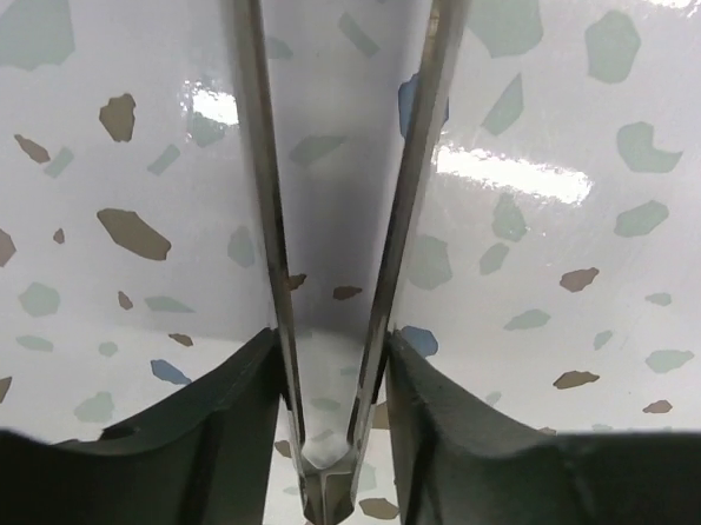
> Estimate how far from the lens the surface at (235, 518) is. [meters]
0.086 m.
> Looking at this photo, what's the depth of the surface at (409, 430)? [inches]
3.4 in.
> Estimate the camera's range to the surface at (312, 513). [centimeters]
19.2 cm.
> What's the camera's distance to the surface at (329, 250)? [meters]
0.132 m.
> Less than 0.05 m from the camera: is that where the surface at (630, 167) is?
No.
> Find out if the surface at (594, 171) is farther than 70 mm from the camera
Yes.
